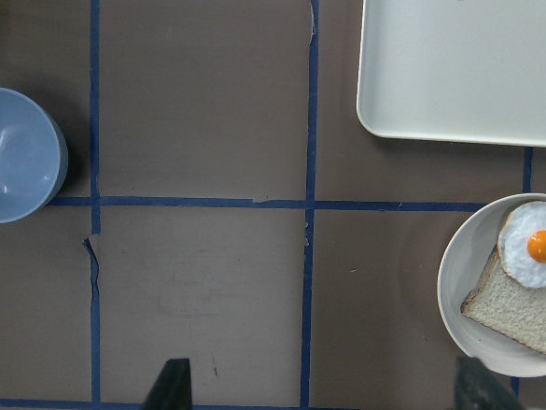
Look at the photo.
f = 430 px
Could you estimate how far the spot at (x=21, y=274) is from the camera? Give it in cm. Digits only. -> 49.9
What's the distance to the spot at (x=159, y=49) from the camera position? Give it in cm. Digits only. -> 48.3
Compute the depth of the spot at (x=169, y=104) in camera coordinates. Give it in cm. Digits only. -> 48.5
How far does the spot at (x=159, y=49) sit from the spot at (x=431, y=162)? Give it in cm. Digits only. -> 32.6
